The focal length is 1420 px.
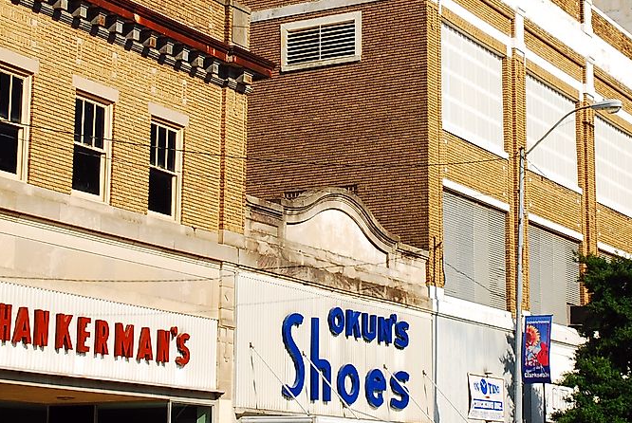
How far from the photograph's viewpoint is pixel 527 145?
140 ft

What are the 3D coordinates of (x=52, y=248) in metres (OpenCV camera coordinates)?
(-4.58, 0.63, 25.02)

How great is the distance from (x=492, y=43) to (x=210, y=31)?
12.9 meters

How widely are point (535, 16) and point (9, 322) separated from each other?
24.3 meters

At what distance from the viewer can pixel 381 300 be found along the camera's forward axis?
34.5m

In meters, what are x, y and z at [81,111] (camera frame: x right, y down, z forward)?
(-4.38, -1.87, 26.73)

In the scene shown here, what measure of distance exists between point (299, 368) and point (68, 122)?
816cm

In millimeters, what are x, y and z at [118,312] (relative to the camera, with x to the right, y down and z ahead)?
(-3618, 1850, 26256)

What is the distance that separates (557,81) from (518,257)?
10759 millimetres

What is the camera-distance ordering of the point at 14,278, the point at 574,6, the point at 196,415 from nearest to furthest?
the point at 14,278 → the point at 196,415 → the point at 574,6

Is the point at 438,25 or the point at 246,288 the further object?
the point at 438,25

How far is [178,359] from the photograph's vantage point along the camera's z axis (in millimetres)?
27767

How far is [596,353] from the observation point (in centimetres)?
3938

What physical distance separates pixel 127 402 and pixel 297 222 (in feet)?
22.1

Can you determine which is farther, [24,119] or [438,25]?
[438,25]

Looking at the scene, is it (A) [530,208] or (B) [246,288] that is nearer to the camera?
(B) [246,288]

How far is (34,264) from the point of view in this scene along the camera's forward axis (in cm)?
2459

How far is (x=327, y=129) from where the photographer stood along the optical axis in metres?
39.2

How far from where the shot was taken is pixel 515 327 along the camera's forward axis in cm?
3470

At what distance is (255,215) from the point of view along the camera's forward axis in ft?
101

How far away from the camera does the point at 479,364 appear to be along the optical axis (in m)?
38.7

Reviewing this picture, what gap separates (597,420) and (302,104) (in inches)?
464

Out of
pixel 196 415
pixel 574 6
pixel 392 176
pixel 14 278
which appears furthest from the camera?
pixel 574 6
